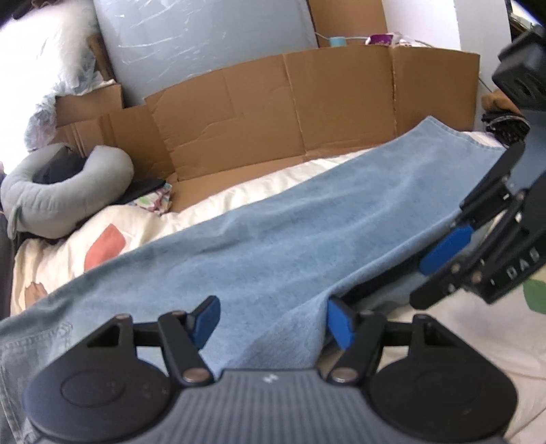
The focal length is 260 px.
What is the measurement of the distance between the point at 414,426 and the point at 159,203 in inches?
14.88

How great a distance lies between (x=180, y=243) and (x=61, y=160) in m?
0.314

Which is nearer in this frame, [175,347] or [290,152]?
[175,347]

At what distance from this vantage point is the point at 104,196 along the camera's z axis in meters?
0.326

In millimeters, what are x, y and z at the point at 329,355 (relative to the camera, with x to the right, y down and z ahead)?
(39, 70, 161)

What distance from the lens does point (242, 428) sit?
45 mm

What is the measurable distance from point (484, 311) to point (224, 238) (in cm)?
24.0

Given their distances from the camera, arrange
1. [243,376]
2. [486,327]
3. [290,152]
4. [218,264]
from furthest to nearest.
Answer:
1. [290,152]
2. [218,264]
3. [486,327]
4. [243,376]

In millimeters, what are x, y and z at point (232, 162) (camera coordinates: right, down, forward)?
(-70, -159, 457)

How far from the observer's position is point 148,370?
60 millimetres

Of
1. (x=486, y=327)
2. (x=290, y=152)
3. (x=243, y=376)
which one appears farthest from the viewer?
(x=290, y=152)

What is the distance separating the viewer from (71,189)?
0.286m

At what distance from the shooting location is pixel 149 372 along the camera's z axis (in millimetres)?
60

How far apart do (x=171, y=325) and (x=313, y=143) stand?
44.0 centimetres

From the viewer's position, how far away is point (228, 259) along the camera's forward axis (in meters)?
0.230

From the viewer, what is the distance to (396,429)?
4.1 centimetres

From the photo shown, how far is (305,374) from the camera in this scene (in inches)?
2.49

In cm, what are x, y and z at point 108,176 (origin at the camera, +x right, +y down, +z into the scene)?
(-24.7, -11.1, 33.2)

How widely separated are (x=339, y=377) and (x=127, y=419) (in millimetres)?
54

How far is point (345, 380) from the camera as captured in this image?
60 millimetres

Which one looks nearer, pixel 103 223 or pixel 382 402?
pixel 382 402

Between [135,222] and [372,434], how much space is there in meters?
0.324

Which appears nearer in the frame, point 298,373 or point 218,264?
point 298,373
